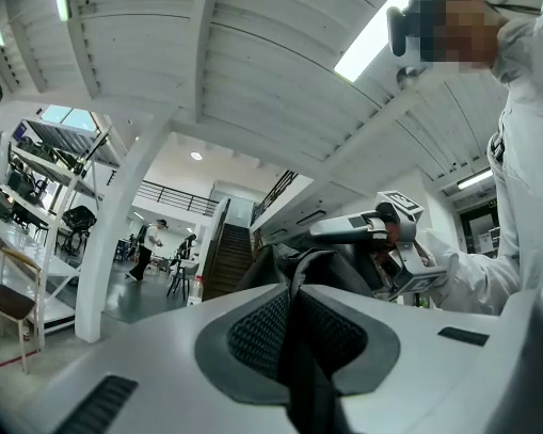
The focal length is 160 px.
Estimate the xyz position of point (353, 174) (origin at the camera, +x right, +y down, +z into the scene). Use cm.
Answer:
(139.5, -72.8, 245.5)

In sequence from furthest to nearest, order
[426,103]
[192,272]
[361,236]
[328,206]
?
[328,206], [192,272], [426,103], [361,236]

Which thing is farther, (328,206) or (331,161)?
(328,206)

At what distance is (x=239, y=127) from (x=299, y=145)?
2.862 ft

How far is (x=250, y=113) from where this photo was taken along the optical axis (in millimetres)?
1762

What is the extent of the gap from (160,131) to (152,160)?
358 millimetres

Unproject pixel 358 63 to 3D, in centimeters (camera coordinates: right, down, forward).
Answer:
(57.2, -106.8, 72.5)

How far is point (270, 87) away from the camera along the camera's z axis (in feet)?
4.584

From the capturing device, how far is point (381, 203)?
0.193 meters

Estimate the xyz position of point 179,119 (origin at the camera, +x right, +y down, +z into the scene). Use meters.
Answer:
(-1.205, -1.203, 1.738)

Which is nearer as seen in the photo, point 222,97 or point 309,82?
point 309,82

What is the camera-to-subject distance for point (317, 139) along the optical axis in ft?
6.407

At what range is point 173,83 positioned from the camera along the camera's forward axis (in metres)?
1.437

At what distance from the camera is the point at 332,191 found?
314.8cm

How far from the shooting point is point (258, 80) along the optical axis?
1.339 meters

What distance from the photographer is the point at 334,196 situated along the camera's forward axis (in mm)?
3344

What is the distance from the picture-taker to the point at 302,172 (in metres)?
2.332

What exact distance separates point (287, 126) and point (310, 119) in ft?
1.036

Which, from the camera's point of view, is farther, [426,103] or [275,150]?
[275,150]

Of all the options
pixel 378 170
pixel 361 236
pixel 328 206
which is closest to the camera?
pixel 361 236

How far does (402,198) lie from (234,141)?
2116 millimetres

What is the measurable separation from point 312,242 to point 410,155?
2635 mm

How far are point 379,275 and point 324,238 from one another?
8.9cm
